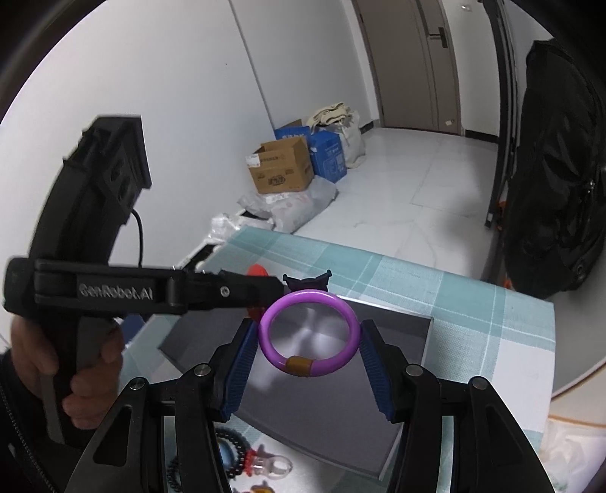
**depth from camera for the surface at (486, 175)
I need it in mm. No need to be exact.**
1052

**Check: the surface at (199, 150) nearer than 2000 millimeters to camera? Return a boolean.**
true

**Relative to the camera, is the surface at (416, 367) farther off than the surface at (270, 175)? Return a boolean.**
false

